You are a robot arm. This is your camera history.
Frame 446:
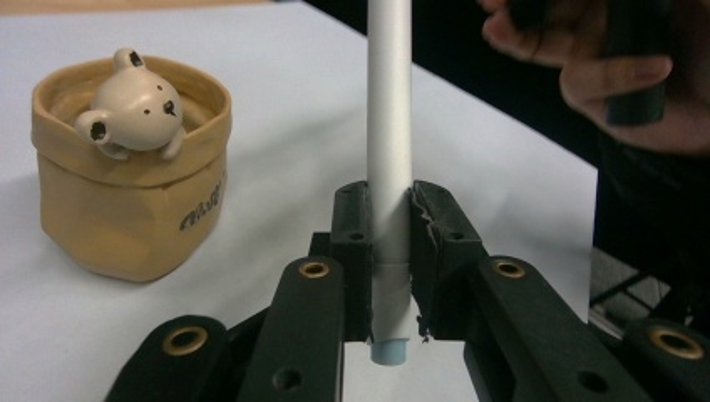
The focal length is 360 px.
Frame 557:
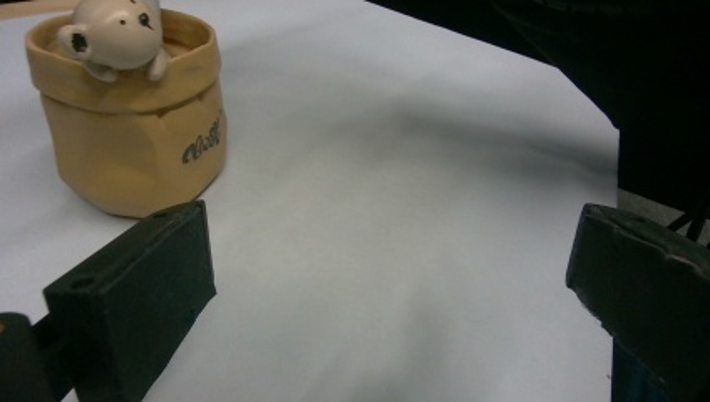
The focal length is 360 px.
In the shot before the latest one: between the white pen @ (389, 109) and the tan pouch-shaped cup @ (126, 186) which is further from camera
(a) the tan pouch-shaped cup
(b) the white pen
a
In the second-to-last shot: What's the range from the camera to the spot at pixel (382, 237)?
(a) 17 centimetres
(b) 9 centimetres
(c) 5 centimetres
b
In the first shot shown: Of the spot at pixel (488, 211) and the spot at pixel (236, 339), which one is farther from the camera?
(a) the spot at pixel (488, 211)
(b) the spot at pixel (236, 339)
a
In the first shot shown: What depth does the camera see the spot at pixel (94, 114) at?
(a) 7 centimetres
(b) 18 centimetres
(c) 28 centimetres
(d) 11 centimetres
d
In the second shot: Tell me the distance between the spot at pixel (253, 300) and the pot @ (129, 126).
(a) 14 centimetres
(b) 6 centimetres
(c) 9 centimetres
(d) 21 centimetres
c
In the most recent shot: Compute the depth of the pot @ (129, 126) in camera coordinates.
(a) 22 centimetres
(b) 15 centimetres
b
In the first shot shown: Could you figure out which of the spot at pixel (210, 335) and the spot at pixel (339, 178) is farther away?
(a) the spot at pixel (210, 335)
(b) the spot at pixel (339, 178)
b
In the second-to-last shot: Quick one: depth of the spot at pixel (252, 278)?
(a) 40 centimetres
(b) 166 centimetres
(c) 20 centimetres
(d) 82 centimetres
c
